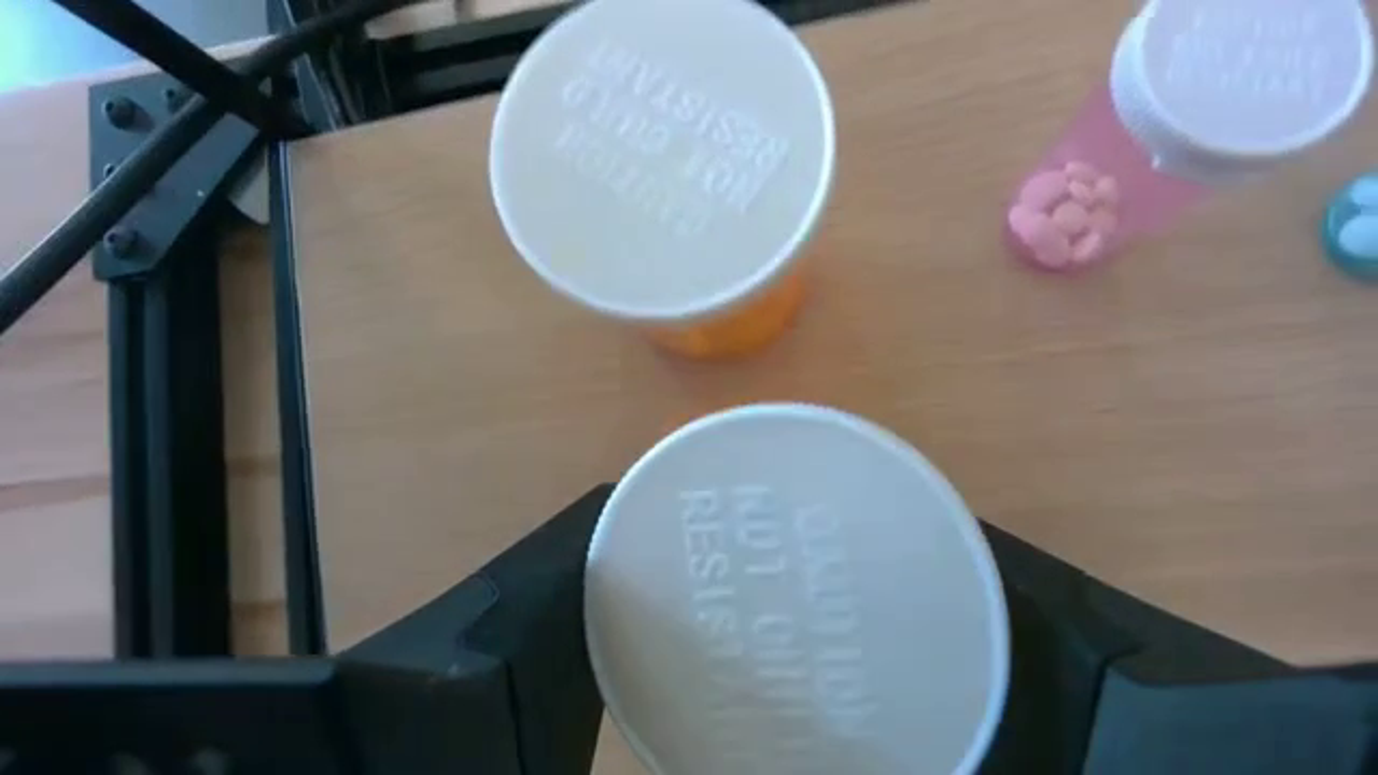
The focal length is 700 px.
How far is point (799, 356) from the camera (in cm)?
14.8
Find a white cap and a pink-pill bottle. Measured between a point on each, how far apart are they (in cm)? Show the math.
White cap: at (662, 149), depth ≈ 8.7 cm
Pink-pill bottle: at (1241, 74), depth ≈ 8.2 cm
Gap in the image plane ≈ 7.0 cm
Depth gap = 8.7 − 8.2 = 0.5 cm
Total distance = √(gap in the image plane² + depth gap²) = √(7.0² + 0.5²) = 7.0 cm
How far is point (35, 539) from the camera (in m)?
0.227
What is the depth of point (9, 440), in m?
0.231
